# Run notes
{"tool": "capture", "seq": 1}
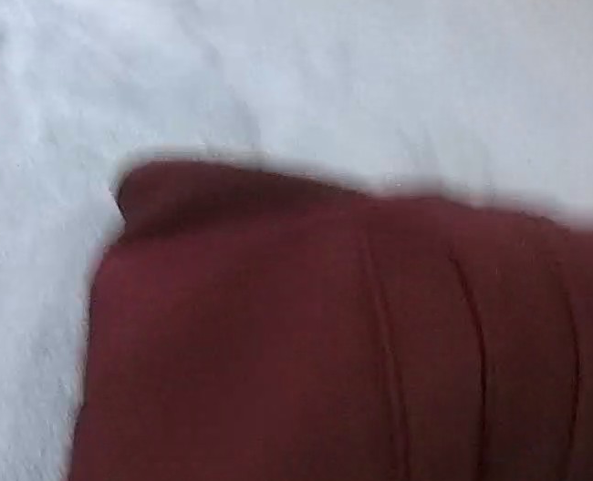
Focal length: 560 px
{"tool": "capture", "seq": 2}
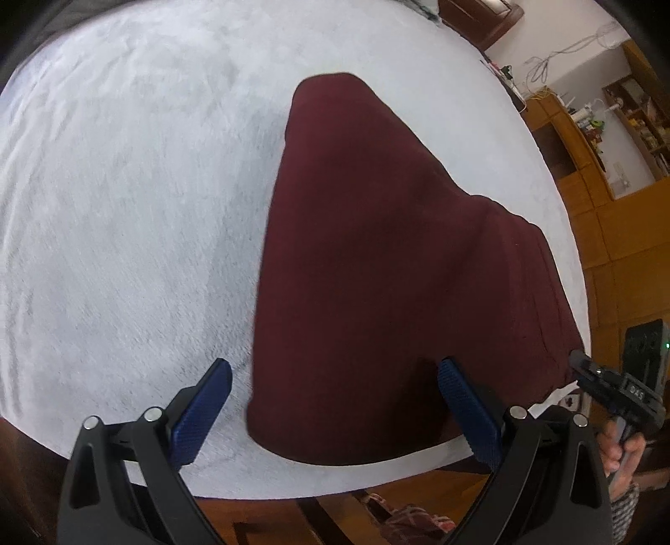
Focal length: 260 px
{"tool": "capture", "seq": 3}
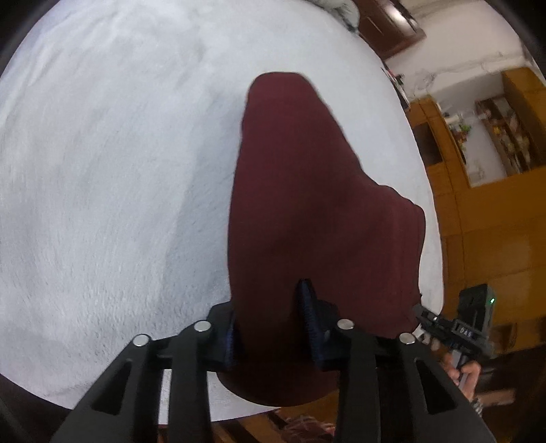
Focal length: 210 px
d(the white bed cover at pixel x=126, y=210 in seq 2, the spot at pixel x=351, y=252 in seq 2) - 13.9 cm
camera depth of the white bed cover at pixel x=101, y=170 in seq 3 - 9.2 cm
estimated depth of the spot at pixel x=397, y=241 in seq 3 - 22.2 cm
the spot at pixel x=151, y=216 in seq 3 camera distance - 10.9 cm
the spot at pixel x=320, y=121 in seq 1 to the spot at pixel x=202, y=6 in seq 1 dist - 13.0 cm
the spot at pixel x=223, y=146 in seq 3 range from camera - 15.1 cm
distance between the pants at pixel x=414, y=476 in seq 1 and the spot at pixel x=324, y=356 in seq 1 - 3.1 cm
